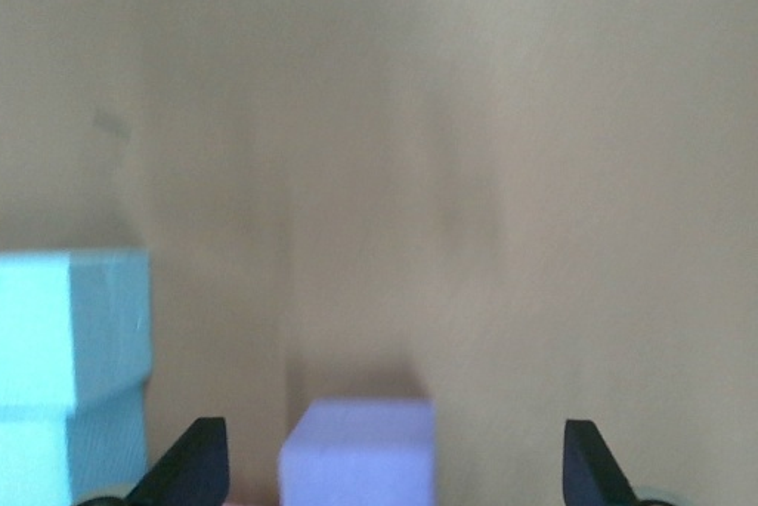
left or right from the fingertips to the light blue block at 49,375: left
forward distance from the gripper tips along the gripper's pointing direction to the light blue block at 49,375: 57 millimeters
